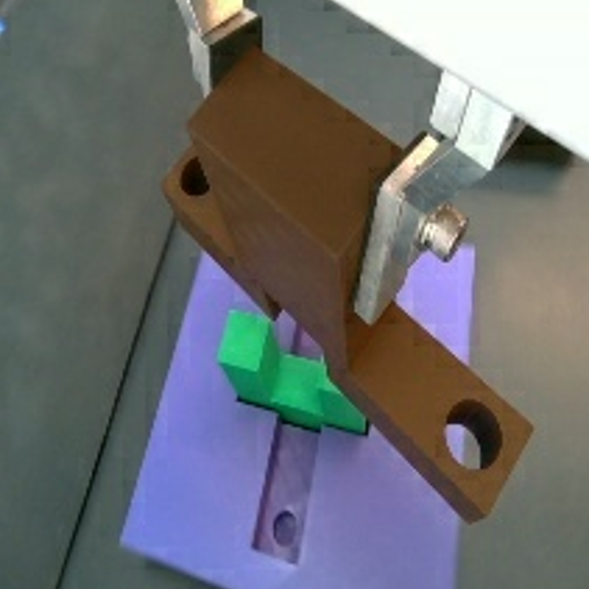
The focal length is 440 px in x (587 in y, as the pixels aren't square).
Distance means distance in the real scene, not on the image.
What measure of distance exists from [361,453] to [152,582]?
0.194 meters

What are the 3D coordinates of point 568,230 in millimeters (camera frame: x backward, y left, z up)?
(-411, -250, 44)

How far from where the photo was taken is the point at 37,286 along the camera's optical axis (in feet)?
1.252

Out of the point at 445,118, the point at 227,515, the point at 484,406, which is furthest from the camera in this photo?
the point at 227,515

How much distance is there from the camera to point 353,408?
11.28 inches

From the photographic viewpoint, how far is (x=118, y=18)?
475 mm

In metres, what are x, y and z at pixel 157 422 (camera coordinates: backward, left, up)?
(-0.344, 0.110, -0.078)

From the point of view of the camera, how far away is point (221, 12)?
148 mm

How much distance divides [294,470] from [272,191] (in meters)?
0.241

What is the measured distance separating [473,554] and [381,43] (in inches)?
17.05

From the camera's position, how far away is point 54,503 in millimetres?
365

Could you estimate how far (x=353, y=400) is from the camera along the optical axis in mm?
208

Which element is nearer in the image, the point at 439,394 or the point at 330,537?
the point at 439,394

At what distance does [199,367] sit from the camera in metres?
0.357

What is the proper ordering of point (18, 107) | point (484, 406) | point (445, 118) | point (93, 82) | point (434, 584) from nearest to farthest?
point (445, 118) < point (484, 406) < point (434, 584) < point (18, 107) < point (93, 82)

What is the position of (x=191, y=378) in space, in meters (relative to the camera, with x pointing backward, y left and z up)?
(-0.355, 0.085, -0.052)

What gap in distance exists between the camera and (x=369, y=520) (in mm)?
296

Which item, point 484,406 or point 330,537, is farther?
point 330,537

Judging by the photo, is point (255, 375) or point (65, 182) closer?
point (255, 375)

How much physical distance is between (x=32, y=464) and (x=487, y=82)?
0.407 metres

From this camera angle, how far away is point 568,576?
0.313m

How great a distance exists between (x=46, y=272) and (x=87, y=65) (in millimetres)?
173

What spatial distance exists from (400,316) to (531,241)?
0.281m
